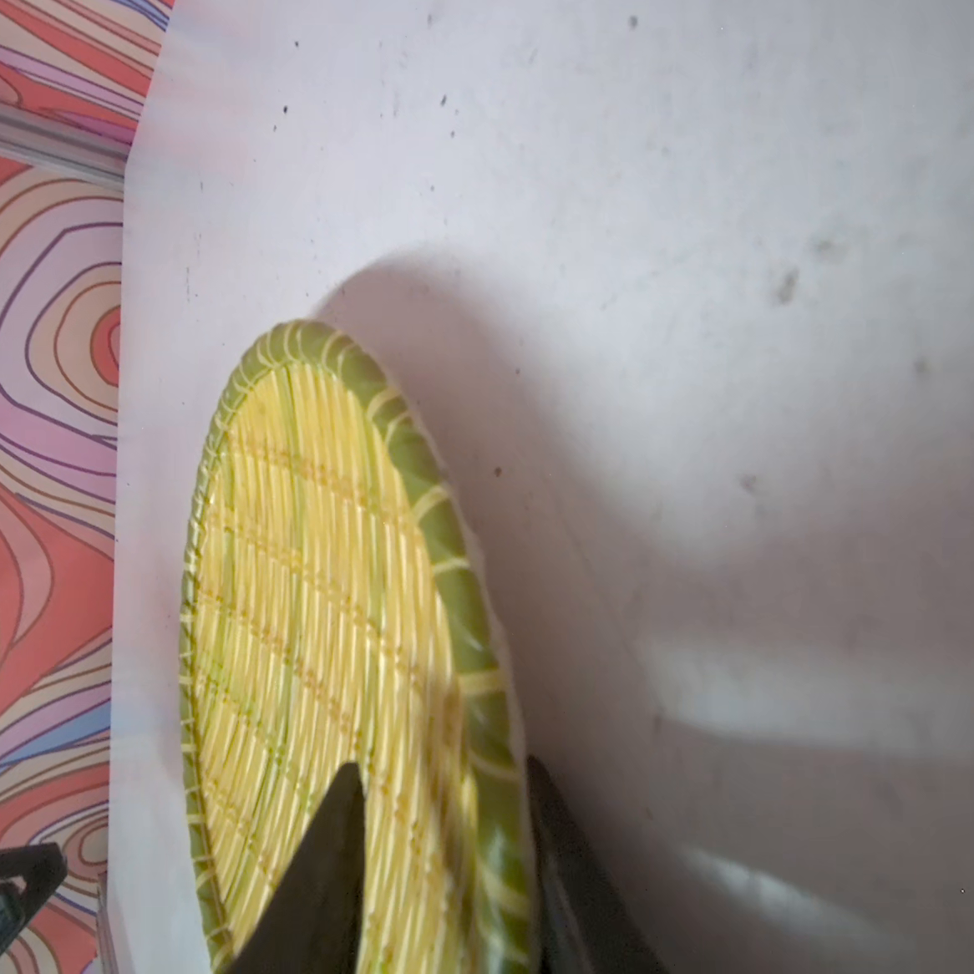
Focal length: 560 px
Q: how much do we shift the wrist sideways to center the fingers on the yellow plate near (320, 577)
A. left 1.3in B. right 1.3in
A: A.
Q: In this picture, how far from the camera is the yellow plate near (320, 577)?
A. 11.9in B. 5.5in C. 1.2in D. 2.5in
A: B.
